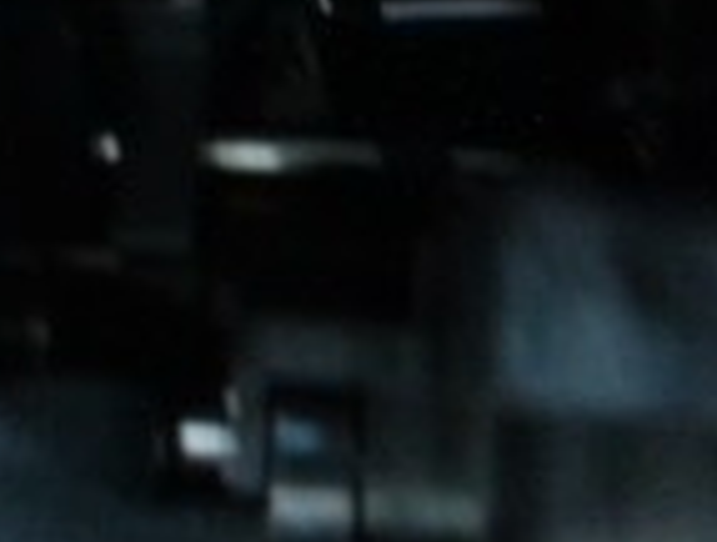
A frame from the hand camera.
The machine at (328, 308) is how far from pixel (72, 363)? 2.2 cm
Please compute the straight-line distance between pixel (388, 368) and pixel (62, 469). 2.1 cm
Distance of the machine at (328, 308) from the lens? 8.2 cm
